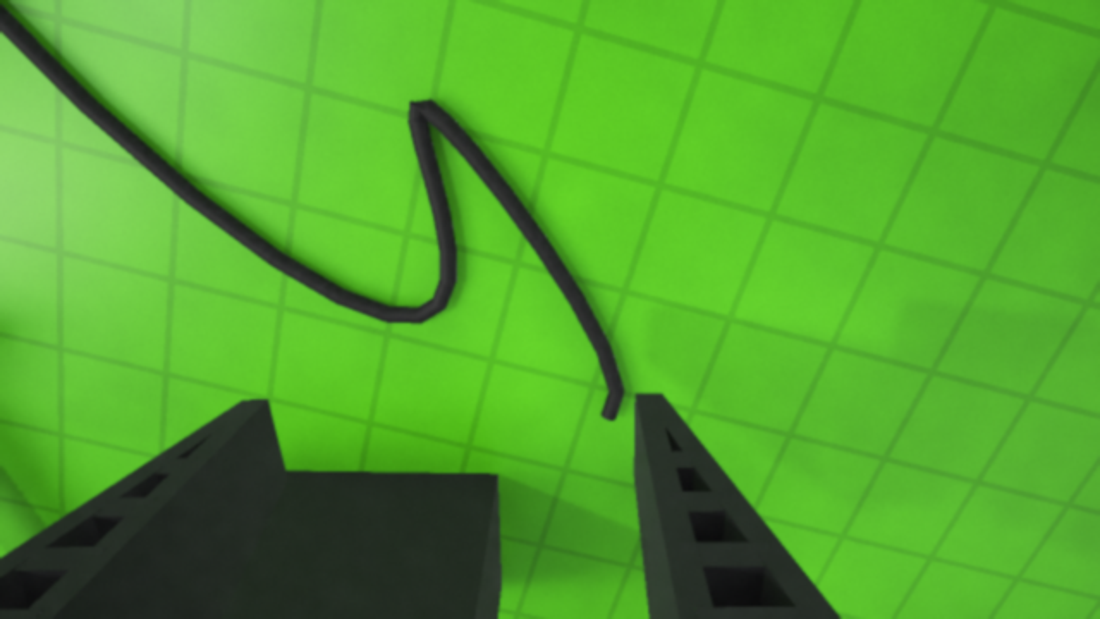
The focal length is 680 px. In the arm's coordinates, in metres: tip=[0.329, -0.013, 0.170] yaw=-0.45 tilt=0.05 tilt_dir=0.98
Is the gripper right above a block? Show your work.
Block: pixel (377, 549)
Where the gripper would land: (505, 254)
Error right in the picture: about -0.037 m
Error up in the picture: about -0.073 m
Picture right, in the arm's axes = (cos(yaw), sin(yaw)) = (cos(-0.45), sin(-0.45)) = (0.900, -0.435)
Picture up, in the arm's axes = (-sin(yaw), cos(yaw)) = (0.435, 0.900)
Move = error right * picture right + error up * picture up = -0.037 * (0.900, -0.435) + (-0.073) * (0.435, 0.900) = (-0.065, -0.050) m
Target = tip + move = (0.329, -0.013) + (-0.065, -0.050) = (0.264, -0.063) m
Length of the move = sqrt((-0.065)^2 + (-0.050)^2) = 0.082 m
Lined up (within 0.02 m)? 0.082 >= 0.02, so no
